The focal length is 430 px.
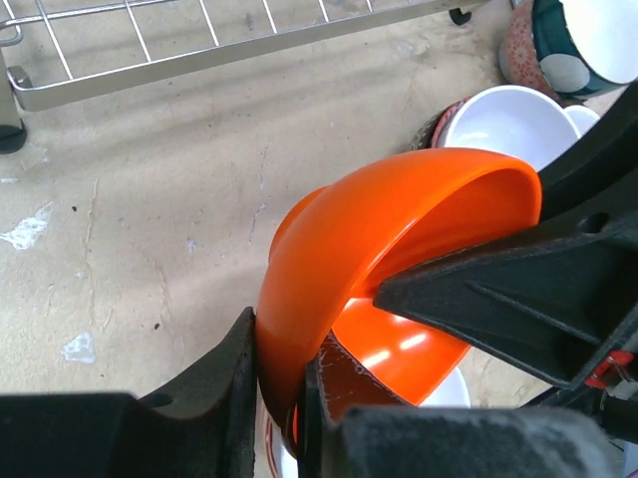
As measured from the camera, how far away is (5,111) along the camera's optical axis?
180mm

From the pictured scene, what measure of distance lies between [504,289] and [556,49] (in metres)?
0.29

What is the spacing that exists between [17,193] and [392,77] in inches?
11.07

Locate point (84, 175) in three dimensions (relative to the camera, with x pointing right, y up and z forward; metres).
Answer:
(-0.132, 0.036, 0.237)

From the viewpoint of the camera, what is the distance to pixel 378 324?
18.3 cm

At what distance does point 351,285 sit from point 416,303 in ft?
0.27

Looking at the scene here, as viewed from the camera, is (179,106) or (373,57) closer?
(179,106)

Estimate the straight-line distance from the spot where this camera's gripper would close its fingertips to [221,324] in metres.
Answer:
0.14

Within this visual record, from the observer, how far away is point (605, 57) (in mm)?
359

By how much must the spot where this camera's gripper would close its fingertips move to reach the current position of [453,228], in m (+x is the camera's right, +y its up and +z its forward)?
(0.061, 0.030, 0.014)

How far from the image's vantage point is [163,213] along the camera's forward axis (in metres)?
0.26

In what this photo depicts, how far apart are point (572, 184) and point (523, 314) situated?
0.05 metres

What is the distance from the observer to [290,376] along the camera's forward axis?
10.2 cm

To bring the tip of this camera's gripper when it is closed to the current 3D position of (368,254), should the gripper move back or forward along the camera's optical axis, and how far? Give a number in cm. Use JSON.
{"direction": "back", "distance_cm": 5.3}

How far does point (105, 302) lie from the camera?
0.792 ft

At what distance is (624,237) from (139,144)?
0.792ft

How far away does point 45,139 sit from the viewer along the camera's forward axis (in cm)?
22.8

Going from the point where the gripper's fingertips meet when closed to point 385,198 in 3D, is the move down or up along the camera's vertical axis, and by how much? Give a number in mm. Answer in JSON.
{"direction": "up", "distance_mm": 36}

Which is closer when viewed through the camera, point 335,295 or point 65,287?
point 335,295

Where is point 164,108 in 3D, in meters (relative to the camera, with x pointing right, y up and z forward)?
(-0.094, 0.080, 0.261)

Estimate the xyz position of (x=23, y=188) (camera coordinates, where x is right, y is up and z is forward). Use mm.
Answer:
(-156, 27, 222)

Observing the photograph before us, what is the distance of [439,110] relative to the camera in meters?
0.39

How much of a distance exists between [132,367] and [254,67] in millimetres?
209

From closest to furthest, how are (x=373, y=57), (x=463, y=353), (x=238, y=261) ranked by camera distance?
(x=463, y=353) → (x=238, y=261) → (x=373, y=57)

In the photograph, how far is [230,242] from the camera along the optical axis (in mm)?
281

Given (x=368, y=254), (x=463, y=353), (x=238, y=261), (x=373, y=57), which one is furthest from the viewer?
(x=373, y=57)

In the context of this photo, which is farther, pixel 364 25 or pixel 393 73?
pixel 393 73
